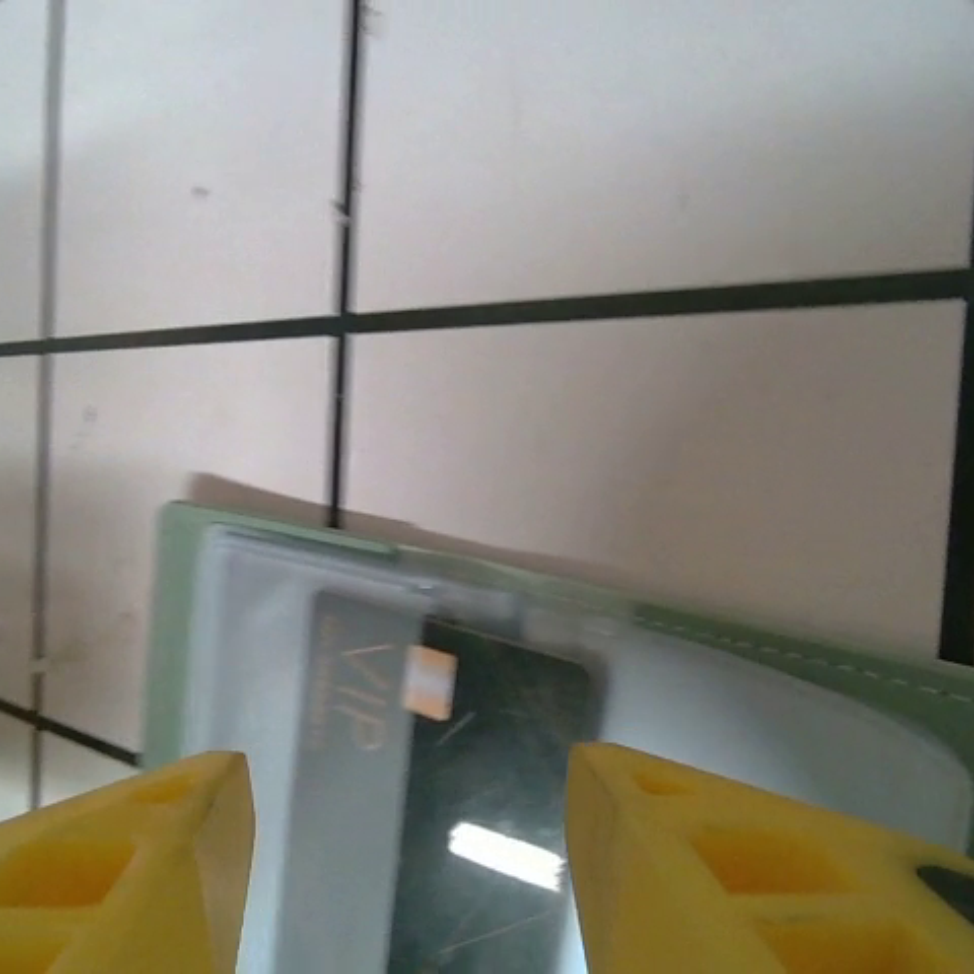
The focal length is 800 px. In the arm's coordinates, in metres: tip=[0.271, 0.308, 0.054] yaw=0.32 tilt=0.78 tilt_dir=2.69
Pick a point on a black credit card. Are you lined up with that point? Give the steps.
Black credit card: at (481, 891)
Spot straight below the gripper: (546, 725)
Offset right in the image ≈ -0.014 m
Offset up in the image ≈ -0.030 m
Image right, in the arm's axes = (cos(yaw), sin(yaw)) = (cos(0.32), sin(0.32)) = (0.949, 0.315)
Image up, in the arm's axes = (-sin(yaw), cos(yaw)) = (-0.315, 0.949)
Move = offset right * image right + offset up * image up = -0.014 * (0.949, 0.315) + (-0.030) * (-0.315, 0.949) = (-0.004, -0.033) m
Goal = tip + move = (0.271, 0.308) + (-0.004, -0.033) = (0.267, 0.275) m
Distance to move = sqrt((-0.004)^2 + (-0.033)^2) = 0.033 m
Lined up (within 0.02 m)? 0.033 >= 0.02, so no
